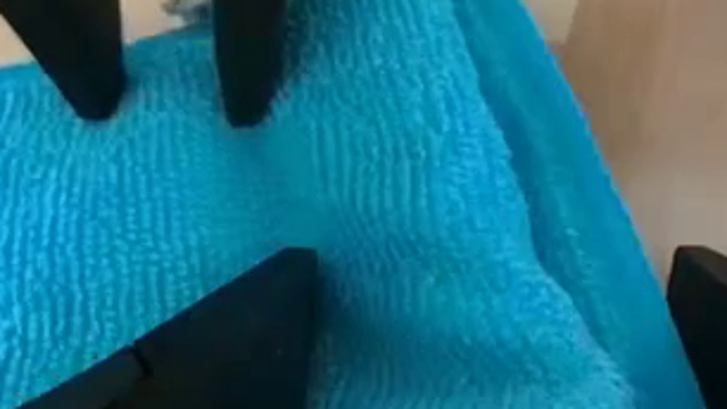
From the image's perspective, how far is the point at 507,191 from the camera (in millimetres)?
105

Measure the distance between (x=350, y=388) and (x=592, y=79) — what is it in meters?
0.06

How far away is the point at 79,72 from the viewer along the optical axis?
120mm

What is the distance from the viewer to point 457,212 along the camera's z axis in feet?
0.34

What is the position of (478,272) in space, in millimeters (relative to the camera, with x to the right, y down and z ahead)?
(15, 9, 100)

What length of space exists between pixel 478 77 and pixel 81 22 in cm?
6.0

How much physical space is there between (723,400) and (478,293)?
0.105 feet

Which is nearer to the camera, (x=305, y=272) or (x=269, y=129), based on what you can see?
(x=305, y=272)

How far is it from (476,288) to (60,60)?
7.1cm

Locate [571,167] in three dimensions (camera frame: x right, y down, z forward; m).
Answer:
(0.030, -0.005, 0.109)

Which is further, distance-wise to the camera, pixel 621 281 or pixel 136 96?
pixel 136 96

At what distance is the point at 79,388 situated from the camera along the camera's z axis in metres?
0.07

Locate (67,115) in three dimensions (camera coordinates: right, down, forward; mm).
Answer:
(-48, -15, 130)

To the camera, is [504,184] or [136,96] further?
[136,96]

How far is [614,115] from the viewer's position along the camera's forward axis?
0.12 meters

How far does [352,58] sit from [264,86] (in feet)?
0.05

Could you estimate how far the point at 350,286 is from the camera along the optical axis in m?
0.11

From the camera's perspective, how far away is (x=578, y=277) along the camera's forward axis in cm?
10.3

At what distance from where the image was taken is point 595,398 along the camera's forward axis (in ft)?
0.30

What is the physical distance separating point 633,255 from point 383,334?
0.04 meters

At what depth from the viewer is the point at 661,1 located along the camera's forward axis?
121 millimetres
